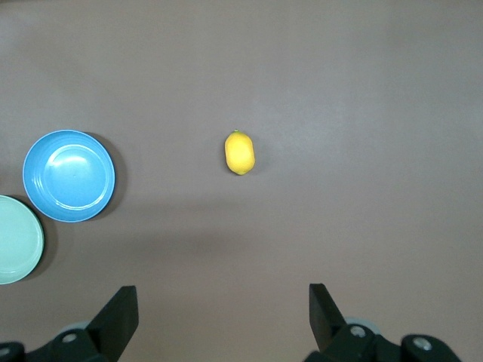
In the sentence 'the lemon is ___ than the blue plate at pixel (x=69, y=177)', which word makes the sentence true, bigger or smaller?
smaller
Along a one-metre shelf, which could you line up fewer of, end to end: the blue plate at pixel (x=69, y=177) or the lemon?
the blue plate
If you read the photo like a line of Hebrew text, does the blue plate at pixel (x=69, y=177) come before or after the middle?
after
